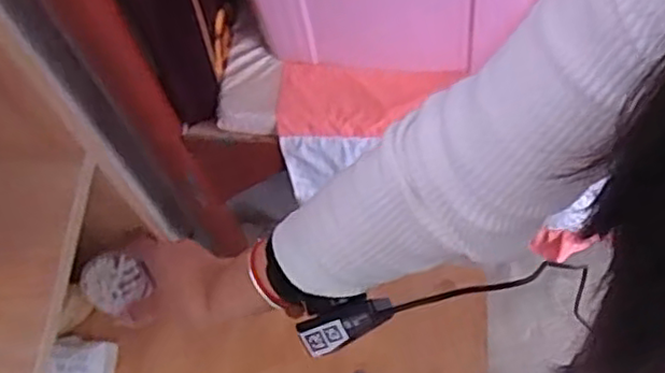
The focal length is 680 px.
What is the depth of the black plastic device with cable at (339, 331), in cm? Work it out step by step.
Opposite edges: (302, 343), (392, 305)
Actual size ≈ 7.3 cm
Size in the image = sqrt((392 - 302)^2 + (343 - 305)^2) = 98 px
Depth = focal length * actual size / size in the image = 680 * 7.3 / 98 = 50.7 cm
